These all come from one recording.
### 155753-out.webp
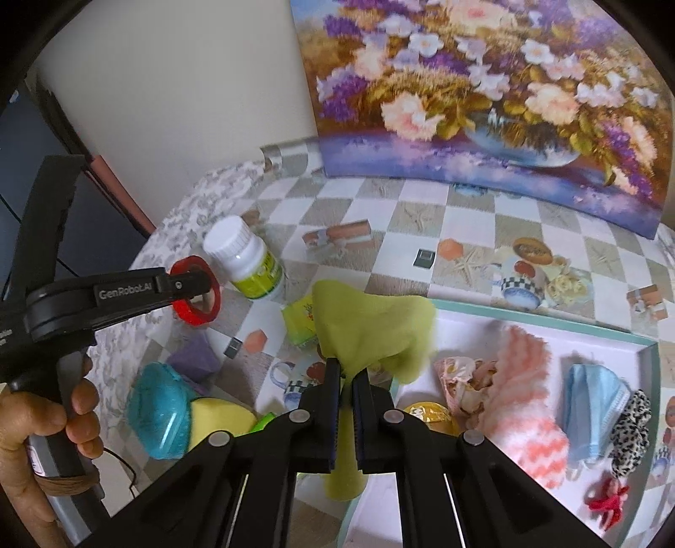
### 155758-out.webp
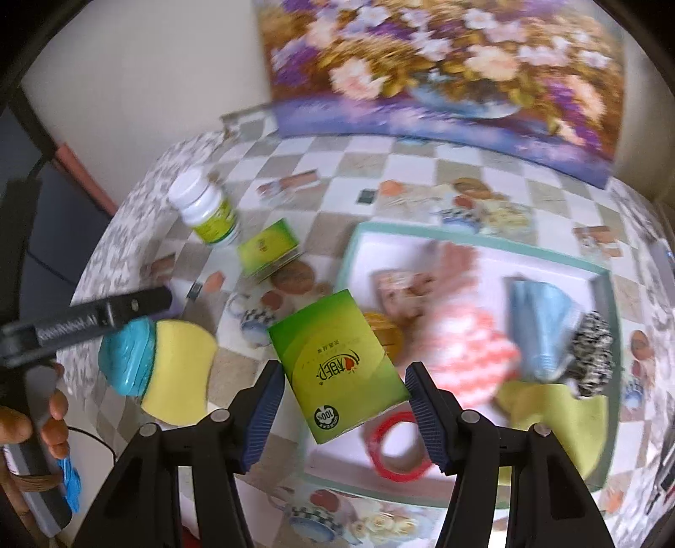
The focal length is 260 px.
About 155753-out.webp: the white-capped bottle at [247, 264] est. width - 5.3 cm.
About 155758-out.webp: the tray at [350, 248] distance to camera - 23.5 cm.
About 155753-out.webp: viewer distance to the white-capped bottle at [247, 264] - 25.3 cm.
